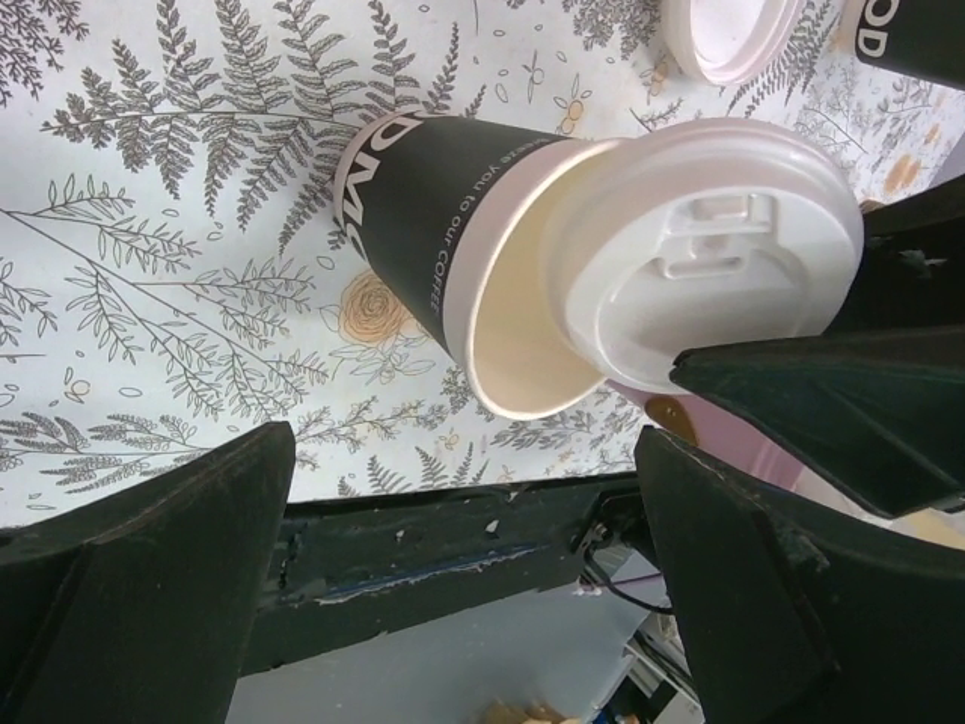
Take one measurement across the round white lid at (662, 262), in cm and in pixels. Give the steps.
True span ~ 7.9 cm
Edge pixels: (550, 310), (846, 185)
Span in pixels = sqrt((846 - 550)**2 + (310 - 185)**2) = 321 px
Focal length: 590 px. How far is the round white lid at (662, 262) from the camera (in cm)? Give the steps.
Depth = focal length * true span / span in pixels = 590 * 7.9 / 321 = 14.5 cm
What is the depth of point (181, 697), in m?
0.093
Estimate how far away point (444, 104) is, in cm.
24.1
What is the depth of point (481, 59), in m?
0.241
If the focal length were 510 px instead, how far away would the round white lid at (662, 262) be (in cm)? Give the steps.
Depth = focal length * true span / span in pixels = 510 * 7.9 / 321 = 12.6 cm
